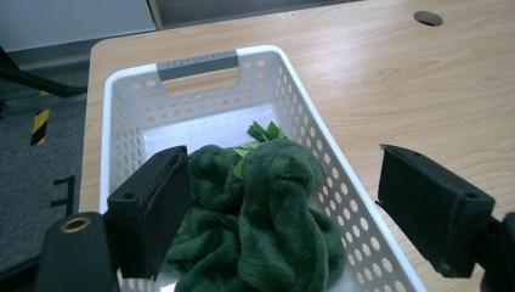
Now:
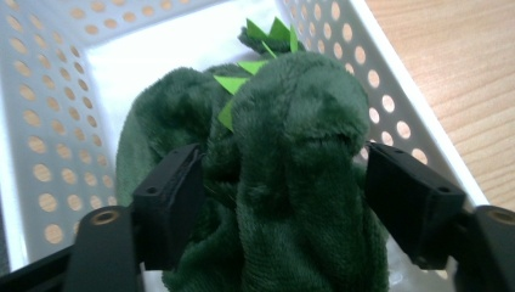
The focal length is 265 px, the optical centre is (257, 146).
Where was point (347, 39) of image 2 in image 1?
[313, 136]
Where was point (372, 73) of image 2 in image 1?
[326, 155]
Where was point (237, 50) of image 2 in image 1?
[245, 140]
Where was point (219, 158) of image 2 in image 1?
[230, 194]
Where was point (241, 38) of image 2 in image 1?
[248, 132]
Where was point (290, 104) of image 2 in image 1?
[273, 160]
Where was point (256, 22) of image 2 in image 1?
[259, 123]
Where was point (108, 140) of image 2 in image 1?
hidden
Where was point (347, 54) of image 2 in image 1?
[313, 144]
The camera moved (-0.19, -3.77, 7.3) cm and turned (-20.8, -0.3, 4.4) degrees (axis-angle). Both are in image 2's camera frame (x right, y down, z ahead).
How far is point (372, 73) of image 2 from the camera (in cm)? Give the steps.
Match in image 1: (326, 155)
Lens distortion: small
With the camera's turn undone = (326, 155) rotated by (20.8, 0.3, -4.4) degrees = (328, 50)
Shift in x = 328 - 372 = -44 px
Pixels from centre = 328 - 257 = 71 px
Depth = (focal length * move right - pixels from centre * move ahead) / shift = (265 * (-0.19) - 71 * 7.3) / (-44) = (-50.35 - 518.3) / (-44) = -568.65 / (-44) = 12.9 cm
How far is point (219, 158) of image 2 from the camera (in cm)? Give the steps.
Match in image 1: (230, 194)
Lens distortion: small
With the camera's turn undone = (230, 194) rotated by (20.8, 0.3, -4.4) degrees = (231, 99)
Shift in y = 99 - 158 = -59 px
Pixels from centre = 99 - 146 = -47 px
Depth = (focal length * move down - pixels from centre * move ahead) / shift = (265 * (-3.77) - (-47) * 7.3) / (-59) = (-999.05 - (-343.1)) / (-59) = -655.95 / (-59) = 11.1 cm
